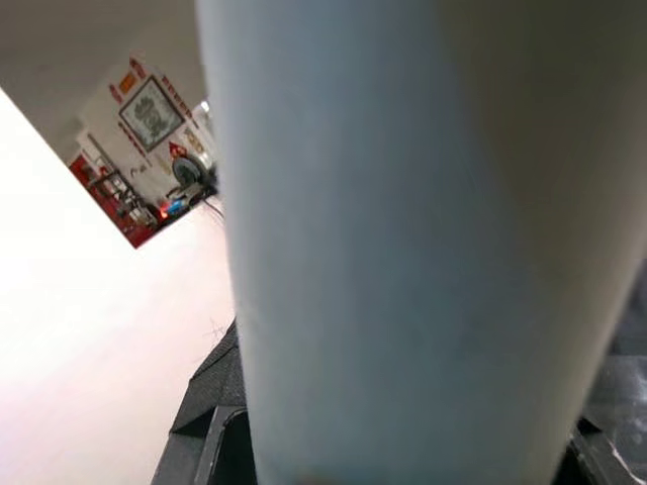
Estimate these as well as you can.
- depth diff the spot at pixel (209,425) - the spot at pixel (541,41): 0.9 inches.
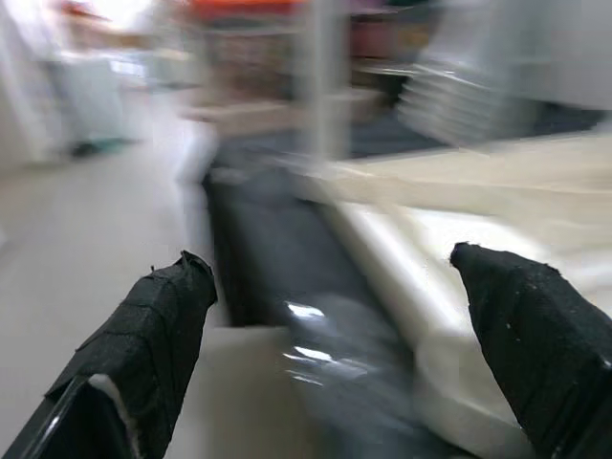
- depth diff the spot at pixel (439,434) - the spot at pixel (519,389): 5.7 inches.
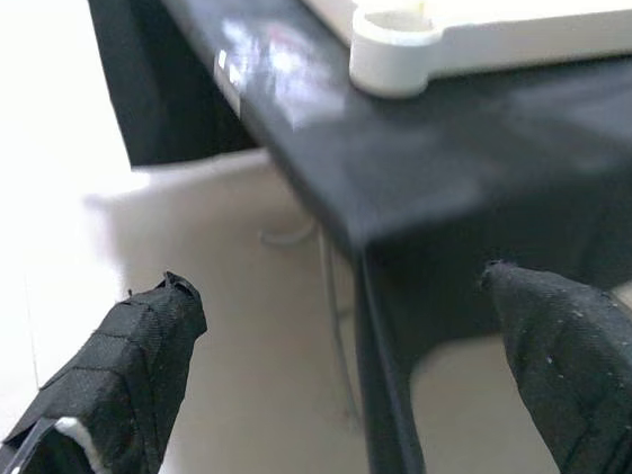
- depth diff the spot at pixel (425,123) - the spot at pixel (551,365): 9.3 inches.
